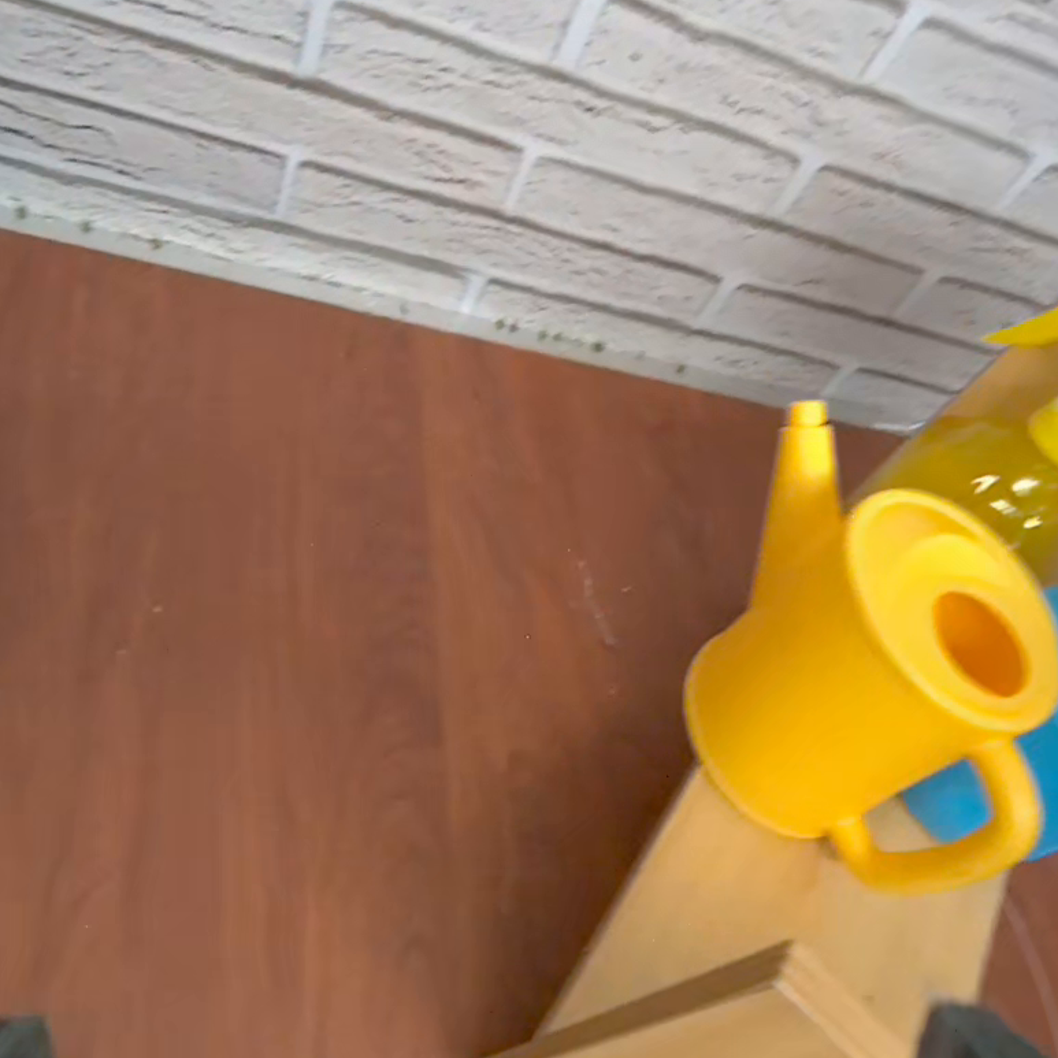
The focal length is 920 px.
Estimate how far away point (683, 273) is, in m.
0.64
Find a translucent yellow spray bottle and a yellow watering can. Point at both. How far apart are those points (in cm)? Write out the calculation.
Translucent yellow spray bottle: pixel (1002, 471), depth ~ 42.5 cm
Yellow watering can: pixel (884, 671), depth ~ 32.4 cm
Gap in the image plane ~ 12.0 cm
Depth gap = 42.5 - 32.4 = 10.1 cm
Straight-line distance = sqrt(gap in the image plane**2 + depth gap**2) = sqrt(12.0**2 + 10.1**2) = 15.7 cm
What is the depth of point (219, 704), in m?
0.42
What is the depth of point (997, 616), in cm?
34.8
